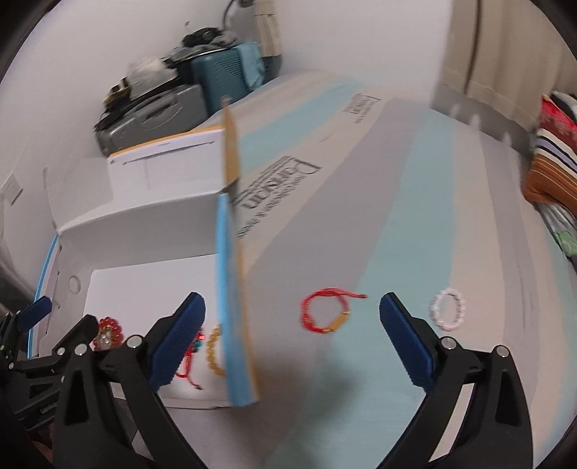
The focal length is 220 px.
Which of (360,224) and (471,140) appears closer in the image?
(360,224)

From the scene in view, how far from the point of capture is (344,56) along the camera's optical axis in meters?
0.79

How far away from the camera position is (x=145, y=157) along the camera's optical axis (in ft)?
1.33

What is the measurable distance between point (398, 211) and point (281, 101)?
0.63 meters

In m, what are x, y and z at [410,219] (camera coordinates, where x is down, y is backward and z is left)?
(-0.032, -0.392, -0.225)

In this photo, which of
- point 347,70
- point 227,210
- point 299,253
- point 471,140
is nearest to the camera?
point 227,210

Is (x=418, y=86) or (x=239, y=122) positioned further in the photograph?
(x=418, y=86)

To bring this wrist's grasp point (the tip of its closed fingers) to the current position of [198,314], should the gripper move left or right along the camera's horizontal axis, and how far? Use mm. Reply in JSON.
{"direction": "left", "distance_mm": 51}

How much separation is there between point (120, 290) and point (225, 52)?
38.55 inches

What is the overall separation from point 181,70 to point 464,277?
3.753 ft

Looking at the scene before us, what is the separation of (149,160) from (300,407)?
21.53 inches

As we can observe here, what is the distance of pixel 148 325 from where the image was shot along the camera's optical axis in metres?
0.26

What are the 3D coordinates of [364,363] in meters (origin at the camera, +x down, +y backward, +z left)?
(0.159, -0.234, -0.086)

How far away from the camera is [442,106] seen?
2.419ft

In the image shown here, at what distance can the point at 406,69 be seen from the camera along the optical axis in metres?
0.70

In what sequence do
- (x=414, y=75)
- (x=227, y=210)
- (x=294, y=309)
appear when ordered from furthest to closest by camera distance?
(x=414, y=75) → (x=294, y=309) → (x=227, y=210)

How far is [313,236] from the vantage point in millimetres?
363

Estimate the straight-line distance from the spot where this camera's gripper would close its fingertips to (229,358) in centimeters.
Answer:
7.5

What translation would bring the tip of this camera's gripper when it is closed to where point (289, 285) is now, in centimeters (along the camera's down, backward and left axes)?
(3.3, -17.6, 0.9)

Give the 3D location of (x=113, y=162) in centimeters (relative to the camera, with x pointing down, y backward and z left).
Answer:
(-18.0, -38.7, 44.3)

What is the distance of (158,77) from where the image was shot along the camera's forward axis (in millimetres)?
551

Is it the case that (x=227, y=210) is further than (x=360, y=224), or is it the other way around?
(x=360, y=224)

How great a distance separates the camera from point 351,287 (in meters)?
0.30

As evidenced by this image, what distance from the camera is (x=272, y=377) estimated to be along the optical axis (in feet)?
0.75

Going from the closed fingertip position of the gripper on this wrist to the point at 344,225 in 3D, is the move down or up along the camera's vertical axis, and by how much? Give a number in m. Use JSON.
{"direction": "up", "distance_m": 0.054}

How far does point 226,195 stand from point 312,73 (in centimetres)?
100.7

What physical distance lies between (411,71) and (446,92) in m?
0.19
